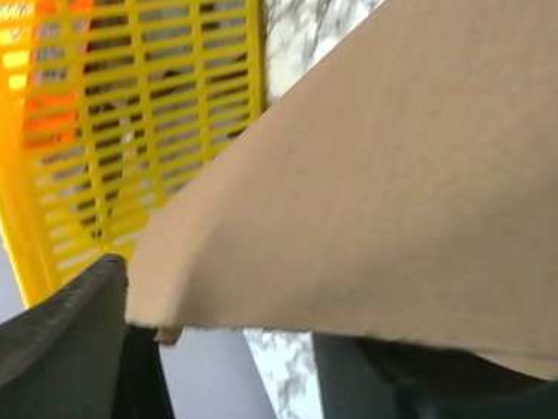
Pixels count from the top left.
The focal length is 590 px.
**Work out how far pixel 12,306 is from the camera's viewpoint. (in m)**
0.741 m

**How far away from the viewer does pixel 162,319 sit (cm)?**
16.2 cm

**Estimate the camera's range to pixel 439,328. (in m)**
0.089 m

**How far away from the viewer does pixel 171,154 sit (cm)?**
48.8 cm

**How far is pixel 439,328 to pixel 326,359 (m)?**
0.038 m

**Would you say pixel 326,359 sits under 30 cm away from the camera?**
Yes

